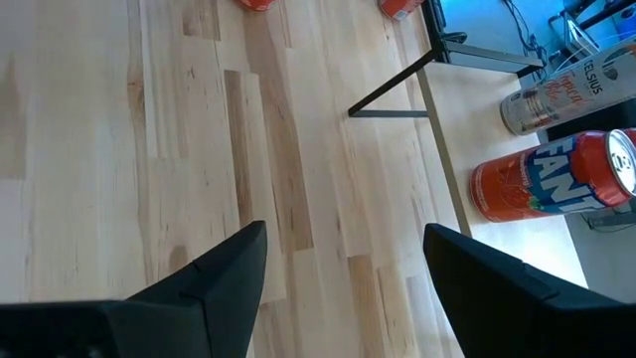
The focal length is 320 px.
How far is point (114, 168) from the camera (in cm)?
31.3
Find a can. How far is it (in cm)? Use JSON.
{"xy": [583, 89], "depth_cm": 32.9}
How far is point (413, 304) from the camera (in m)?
0.452
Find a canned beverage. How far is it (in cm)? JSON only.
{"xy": [570, 175], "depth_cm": 25.1}
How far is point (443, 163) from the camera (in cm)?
34.4
